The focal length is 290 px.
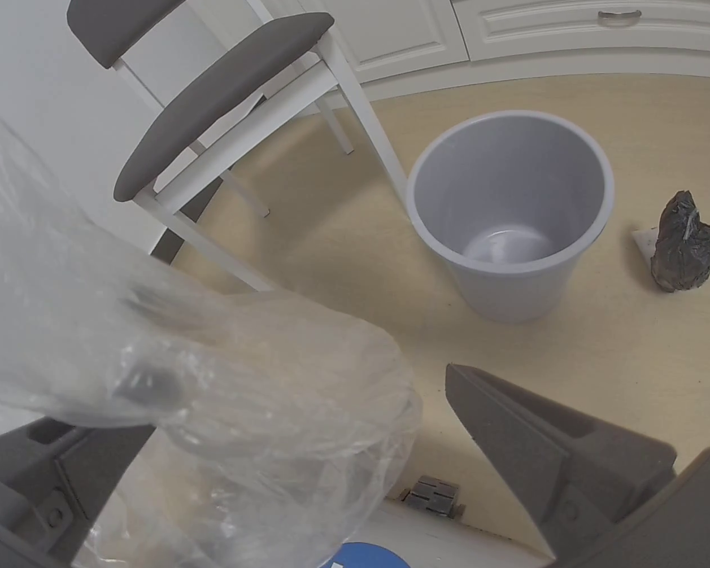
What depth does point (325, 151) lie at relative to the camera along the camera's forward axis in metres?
0.882

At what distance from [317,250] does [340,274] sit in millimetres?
107

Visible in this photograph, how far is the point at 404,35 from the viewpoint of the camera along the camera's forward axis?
617 millimetres

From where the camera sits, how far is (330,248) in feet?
2.257

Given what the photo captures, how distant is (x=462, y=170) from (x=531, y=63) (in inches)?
21.26

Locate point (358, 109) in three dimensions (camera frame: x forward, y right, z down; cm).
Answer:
(37.1, 1.2, -24.5)

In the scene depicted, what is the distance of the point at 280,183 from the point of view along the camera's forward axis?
0.917m

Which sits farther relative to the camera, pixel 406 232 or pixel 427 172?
pixel 406 232

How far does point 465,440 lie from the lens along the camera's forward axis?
0.411m

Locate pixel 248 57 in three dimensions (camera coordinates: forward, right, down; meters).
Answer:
(0.308, -0.140, -0.308)

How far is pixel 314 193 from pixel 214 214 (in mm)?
491

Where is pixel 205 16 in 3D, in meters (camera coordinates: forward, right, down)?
(0.656, -0.491, -0.908)

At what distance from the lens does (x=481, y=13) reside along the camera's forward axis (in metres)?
0.496

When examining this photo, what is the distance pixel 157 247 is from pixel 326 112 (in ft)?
2.684

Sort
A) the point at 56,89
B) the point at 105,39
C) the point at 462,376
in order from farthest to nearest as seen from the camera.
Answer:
the point at 56,89 → the point at 105,39 → the point at 462,376

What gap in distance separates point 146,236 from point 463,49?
1237 mm

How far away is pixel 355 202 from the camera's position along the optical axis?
2.355 feet

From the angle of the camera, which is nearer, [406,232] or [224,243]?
[406,232]

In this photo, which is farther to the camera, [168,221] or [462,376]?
[168,221]

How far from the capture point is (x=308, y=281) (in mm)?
675

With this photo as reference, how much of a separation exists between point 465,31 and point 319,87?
1.793ft

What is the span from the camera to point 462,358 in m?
0.464

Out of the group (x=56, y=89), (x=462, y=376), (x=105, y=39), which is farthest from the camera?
(x=56, y=89)
